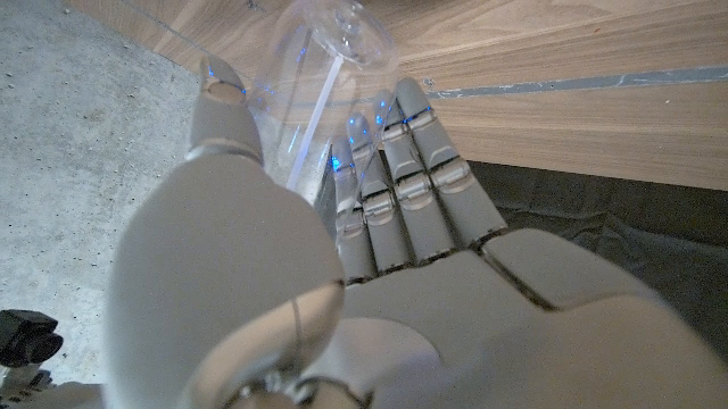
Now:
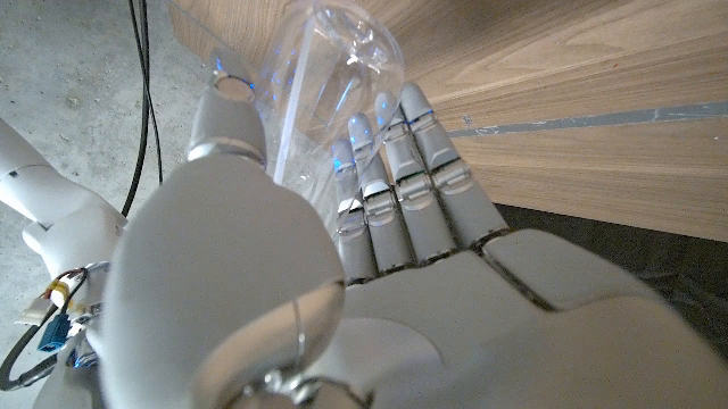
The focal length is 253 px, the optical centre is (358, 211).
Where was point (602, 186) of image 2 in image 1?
[553, 142]
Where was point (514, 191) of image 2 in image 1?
[470, 148]
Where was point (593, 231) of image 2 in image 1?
[539, 179]
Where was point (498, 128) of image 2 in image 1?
[462, 92]
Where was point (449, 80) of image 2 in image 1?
[412, 40]
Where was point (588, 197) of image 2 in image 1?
[539, 151]
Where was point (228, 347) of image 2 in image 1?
on the gripper
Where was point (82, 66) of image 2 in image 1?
out of view
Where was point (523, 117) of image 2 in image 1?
[490, 81]
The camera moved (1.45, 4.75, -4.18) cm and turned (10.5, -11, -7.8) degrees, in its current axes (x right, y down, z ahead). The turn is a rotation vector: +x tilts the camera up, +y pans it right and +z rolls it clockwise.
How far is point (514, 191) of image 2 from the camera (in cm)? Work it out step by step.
Match in image 1: (470, 148)
Lens distortion: small
With the camera's turn undone = (470, 148) rotated by (-10.5, 11, 7.8) degrees = (536, 212)
Disparity in x = 536 - 514 = 22 px
Pixels from centre = 536 - 358 = 178 px
Depth = (focal length * move right - pixels from centre * move ahead) / disparity = (253 * 1.45 - 178 * (-4.18)) / 22 = (366.85 - (-744.04)) / 22 = 1110.89 / 22 = 50.5 cm
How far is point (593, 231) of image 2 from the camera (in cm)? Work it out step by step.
Match in image 1: (539, 179)
Lens distortion: small
With the camera's turn undone = (539, 179) rotated by (-10.5, 11, 7.8) degrees = (626, 257)
Disparity in x = 626 - 593 = 33 px
Pixels from centre = 626 - 358 = 268 px
Depth = (focal length * move right - pixels from centre * move ahead) / disparity = (253 * 1.45 - 268 * (-4.18)) / 33 = (366.85 - (-1120.24)) / 33 = 1487.09 / 33 = 45.1 cm
